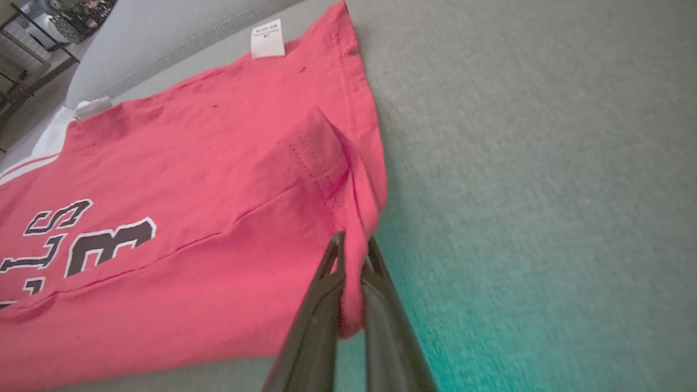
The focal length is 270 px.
[request] Camera distance of the surface at (499, 340)?
Options: 1.9 inches | 4.0 inches | 0.9 inches | 8.1 inches
[reply] 4.0 inches
[request] How far is the surface at (627, 253) to the white tag located at (268, 40)?
Options: 19.6 inches | 10.4 inches
[reply] 10.4 inches
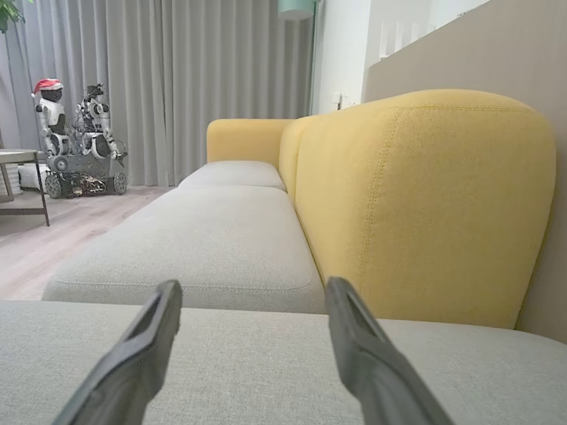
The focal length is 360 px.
[request] Camera distance of the surface at (225, 65)?
Options: 37.1 inches | 73.1 inches | 143.9 inches
[reply] 143.9 inches
[request] How far is the surface at (225, 65) to the surface at (58, 351)?
Options: 77.1 inches | 509.6 inches | 271.5 inches | 144.7 inches
[reply] 144.7 inches
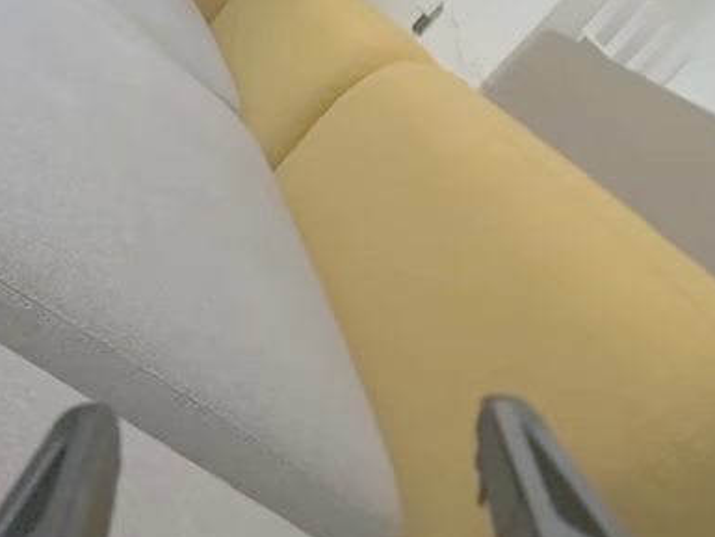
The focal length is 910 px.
[request] Camera distance of the surface at (530, 58)?
Options: 78.1 inches | 305.0 inches | 154.4 inches | 602.5 inches
[reply] 78.1 inches
[request] How far is the surface at (249, 511) to the surface at (714, 179)?
Options: 89.3 inches | 190.1 inches | 41.9 inches | 405.0 inches
[reply] 41.9 inches
